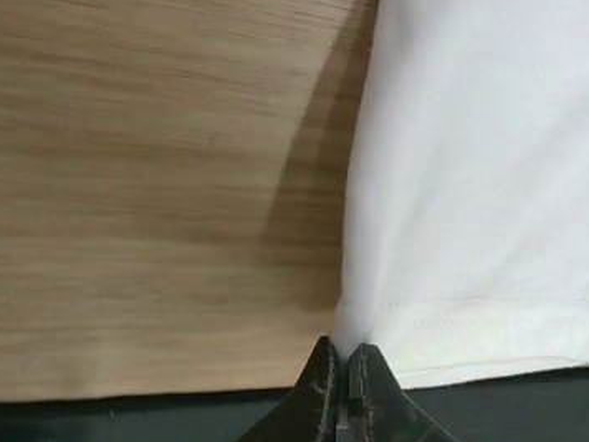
Operator: I'm checking: the surface at (210, 101) further than 0.093 m from the camera? (yes/no)
Robot: Yes
Operator: So is the surface at (166, 386) further from the camera than 0.27 m, would you say? (yes/no)
Robot: No
Operator: depth of the surface at (316, 360)
Round it.
Robot: 0.13 m
